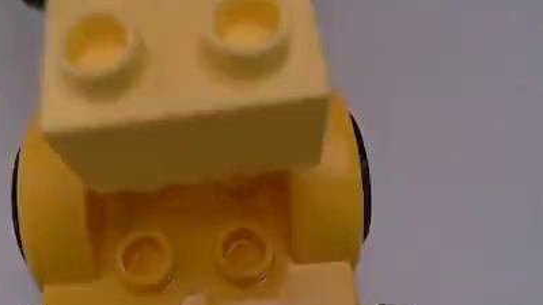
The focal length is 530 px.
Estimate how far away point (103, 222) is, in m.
0.088
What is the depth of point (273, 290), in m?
0.083
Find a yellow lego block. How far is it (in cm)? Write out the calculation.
Pixel: (183, 76)
Endpoints: (43, 58), (314, 16)
Size in the image = √((314 − 43)² + (58 − 16)²) = 274 px
Real size ≈ 3.2 cm
Depth = focal length × real size ÷ size in the image = 530 × 3.2 ÷ 274 = 6.2 cm
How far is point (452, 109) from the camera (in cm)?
12.5
